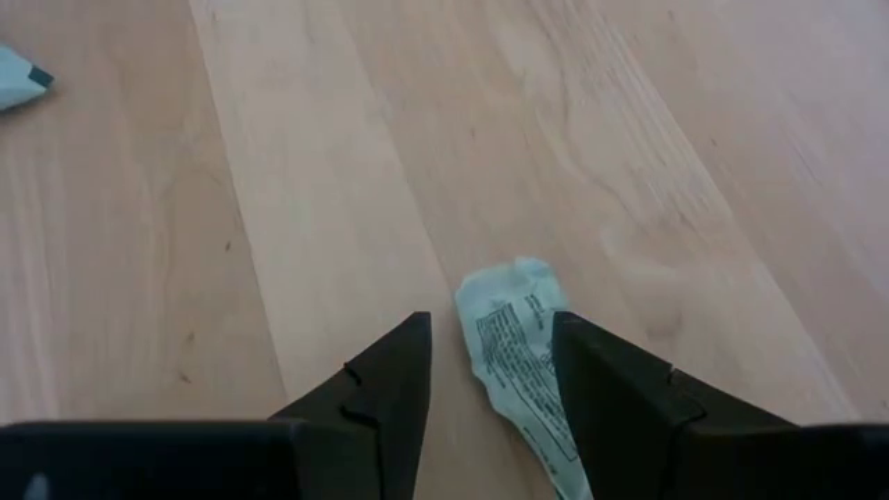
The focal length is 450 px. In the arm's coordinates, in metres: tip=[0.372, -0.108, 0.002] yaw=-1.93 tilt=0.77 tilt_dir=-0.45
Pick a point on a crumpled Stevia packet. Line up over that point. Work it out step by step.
Crumpled Stevia packet: pixel (517, 364)
Where the gripper would land: (486, 334)
Error right in the picture ≈ 0.008 m
Error up in the picture ≈ -0.007 m
Picture right, in the arm's axes = (cos(yaw), sin(yaw)) = (cos(-1.93), sin(-1.93)) = (-0.352, -0.936)
Picture up, in the arm's axes = (-sin(yaw), cos(yaw)) = (0.936, -0.352)
Move = error right × picture right + error up × picture up = 0.008 × (-0.352, -0.936) + (-0.007) × (0.936, -0.352) = (-0.009, -0.005) m
Goal = tip + move = (0.372, -0.108) + (-0.009, -0.005) = (0.363, -0.113) m
Length of the move = √((-0.009)² + (-0.005)²) = 0.010 m
Lined up to begin with (within 0.02 m)? 0.010 < 0.02, so yes
